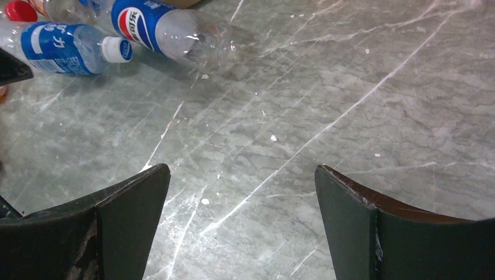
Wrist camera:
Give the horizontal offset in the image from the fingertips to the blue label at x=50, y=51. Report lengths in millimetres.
Left by 232mm

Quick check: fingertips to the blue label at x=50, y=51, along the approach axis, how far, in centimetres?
18.6cm

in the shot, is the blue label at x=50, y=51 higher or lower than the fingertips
Higher

